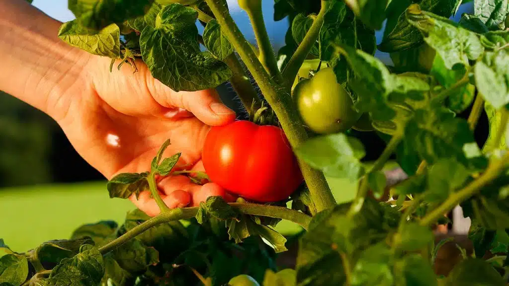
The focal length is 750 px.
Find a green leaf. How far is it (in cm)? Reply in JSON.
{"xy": [180, 52], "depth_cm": 53.7}
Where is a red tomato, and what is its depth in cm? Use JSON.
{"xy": [251, 161], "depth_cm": 61.6}
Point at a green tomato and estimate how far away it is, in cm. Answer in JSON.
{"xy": [324, 103], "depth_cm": 55.3}
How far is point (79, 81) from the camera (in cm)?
87.6
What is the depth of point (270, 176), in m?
0.605
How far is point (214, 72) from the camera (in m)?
0.555
